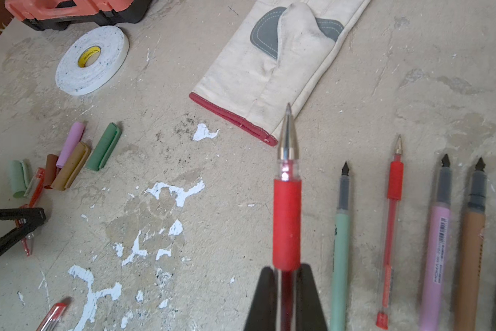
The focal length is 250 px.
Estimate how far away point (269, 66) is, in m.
0.278
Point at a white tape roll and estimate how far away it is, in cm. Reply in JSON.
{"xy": [91, 60], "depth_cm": 38.2}
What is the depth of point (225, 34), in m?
0.333
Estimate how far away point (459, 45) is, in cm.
24.2
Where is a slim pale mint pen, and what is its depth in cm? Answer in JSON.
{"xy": [339, 285], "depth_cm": 17.9}
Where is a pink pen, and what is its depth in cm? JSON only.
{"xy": [441, 206], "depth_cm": 18.2}
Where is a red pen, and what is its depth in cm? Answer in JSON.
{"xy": [397, 167], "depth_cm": 20.1}
